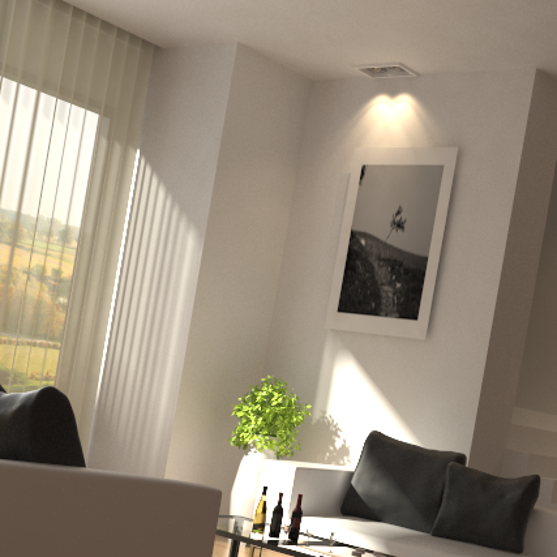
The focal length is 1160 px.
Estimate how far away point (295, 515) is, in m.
6.082
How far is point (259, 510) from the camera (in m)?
6.098
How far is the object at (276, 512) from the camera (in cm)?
606.9
